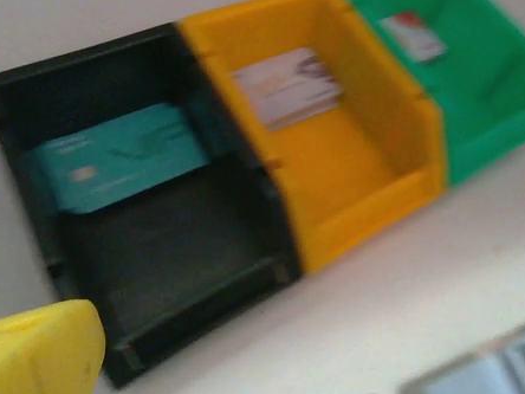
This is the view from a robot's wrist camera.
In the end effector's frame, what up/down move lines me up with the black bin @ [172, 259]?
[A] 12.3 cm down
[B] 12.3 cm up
A
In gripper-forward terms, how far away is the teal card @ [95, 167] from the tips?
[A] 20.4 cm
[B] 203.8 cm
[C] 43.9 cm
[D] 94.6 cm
A
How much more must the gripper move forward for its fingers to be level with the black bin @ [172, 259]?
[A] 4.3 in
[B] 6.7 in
B
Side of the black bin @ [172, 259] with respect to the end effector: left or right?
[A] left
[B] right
A
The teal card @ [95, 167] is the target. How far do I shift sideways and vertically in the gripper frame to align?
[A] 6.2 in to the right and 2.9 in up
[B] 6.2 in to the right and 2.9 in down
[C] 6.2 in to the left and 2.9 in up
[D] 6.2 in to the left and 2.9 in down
D
